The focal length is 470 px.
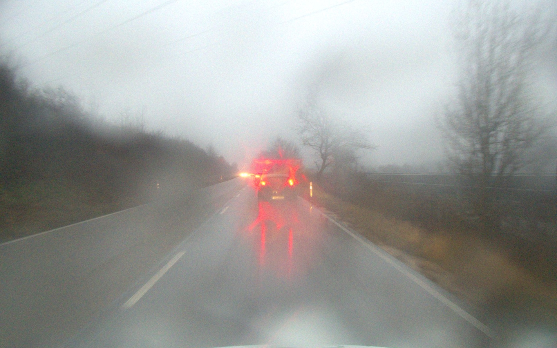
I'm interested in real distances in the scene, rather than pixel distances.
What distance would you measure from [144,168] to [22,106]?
1988 cm

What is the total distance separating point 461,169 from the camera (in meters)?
16.2

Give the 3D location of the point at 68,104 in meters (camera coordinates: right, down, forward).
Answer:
(-11.56, -3.40, 25.17)

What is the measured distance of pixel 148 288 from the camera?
6407 millimetres

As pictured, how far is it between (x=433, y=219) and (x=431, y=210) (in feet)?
1.34

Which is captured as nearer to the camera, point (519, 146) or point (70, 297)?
point (70, 297)

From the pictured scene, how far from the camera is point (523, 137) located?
14728 mm

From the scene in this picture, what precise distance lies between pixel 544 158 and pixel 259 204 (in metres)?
10.1

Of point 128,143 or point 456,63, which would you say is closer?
point 456,63

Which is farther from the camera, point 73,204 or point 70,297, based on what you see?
point 73,204

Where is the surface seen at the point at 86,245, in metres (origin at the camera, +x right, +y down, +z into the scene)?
(-4.28, 1.54, 10.20)

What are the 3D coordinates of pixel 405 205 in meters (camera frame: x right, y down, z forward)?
(5.76, 1.55, 21.99)

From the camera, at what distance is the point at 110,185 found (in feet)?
95.2

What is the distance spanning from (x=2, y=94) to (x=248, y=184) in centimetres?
2981

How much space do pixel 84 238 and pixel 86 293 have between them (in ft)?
16.6

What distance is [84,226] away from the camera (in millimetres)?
13889

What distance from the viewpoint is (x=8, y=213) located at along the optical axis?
54.0 ft

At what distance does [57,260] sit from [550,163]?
46.5 ft

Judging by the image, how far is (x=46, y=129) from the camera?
73.8 feet

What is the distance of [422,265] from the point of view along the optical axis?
26.5 ft

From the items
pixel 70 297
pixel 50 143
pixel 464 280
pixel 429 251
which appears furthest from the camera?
pixel 50 143

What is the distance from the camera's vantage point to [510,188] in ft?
46.5

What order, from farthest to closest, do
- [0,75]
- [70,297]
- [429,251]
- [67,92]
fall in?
[67,92]
[0,75]
[429,251]
[70,297]
